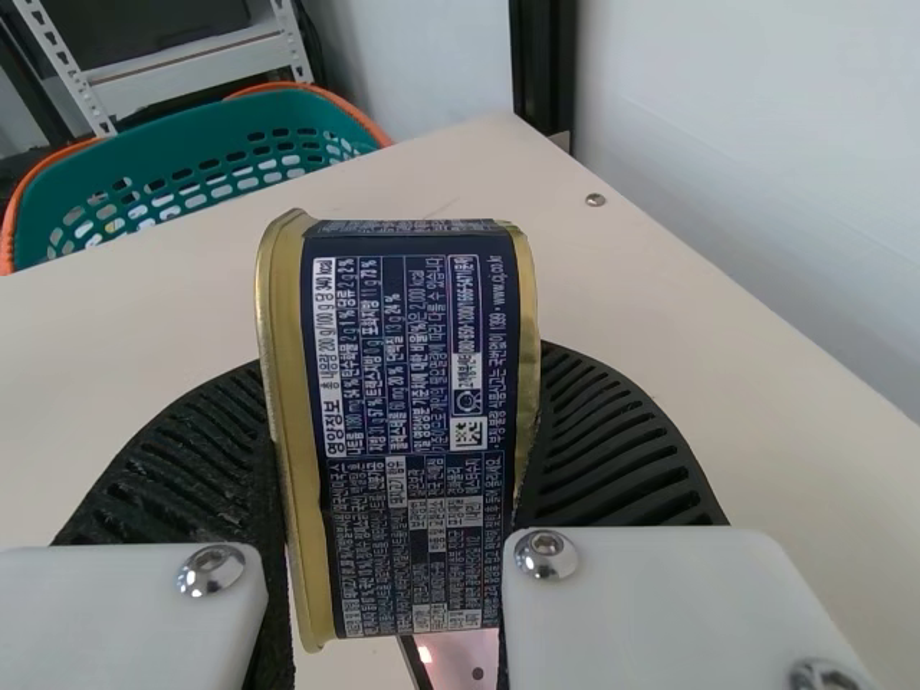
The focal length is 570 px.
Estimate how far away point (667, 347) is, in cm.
30.9
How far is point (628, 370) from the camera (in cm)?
30.2
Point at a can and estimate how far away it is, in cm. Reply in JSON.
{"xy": [419, 433], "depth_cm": 9.5}
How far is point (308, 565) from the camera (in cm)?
10.0
